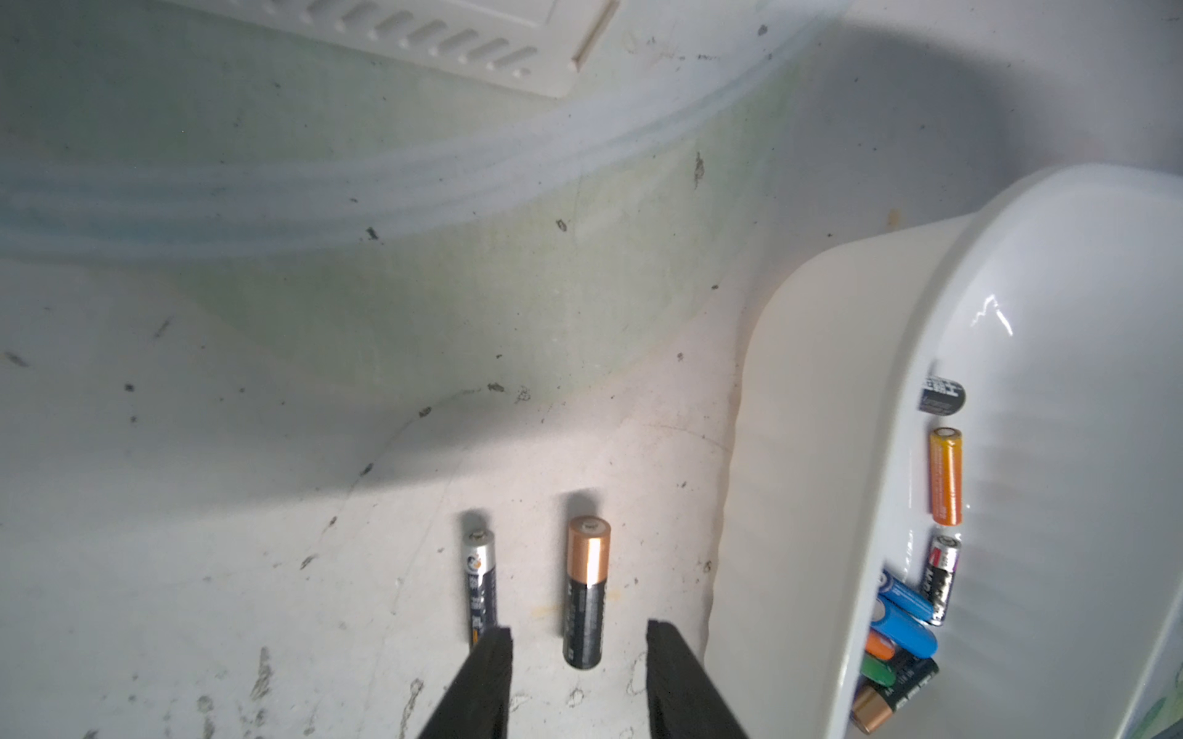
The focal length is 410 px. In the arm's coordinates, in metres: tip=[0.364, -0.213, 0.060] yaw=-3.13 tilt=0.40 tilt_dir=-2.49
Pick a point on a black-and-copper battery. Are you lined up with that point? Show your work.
Black-and-copper battery: at (589, 532)
Where the gripper would land: (534, 523)
Offset right in the image ≈ 0.016 m
Offset up in the image ≈ 0.000 m
Image right, in the arm's axes = (cos(yaw), sin(yaw)) = (cos(-3.13), sin(-3.13)) = (-1.000, -0.012)
Image up, in the arm's axes = (-sin(yaw), cos(yaw)) = (0.012, -1.000)
Move = offset right · image right + offset up · image up = 0.016 · (-1.000, -0.012) + 0.000 · (0.012, -1.000) = (-0.016, 0.000) m
Target = tip + move = (0.364, -0.213) + (-0.016, 0.000) = (0.348, -0.213) m
Distance to move = √((-0.016)² + 0.000²) = 0.016 m
Lined up (within 0.02 m)? 0.016 < 0.02, so yes
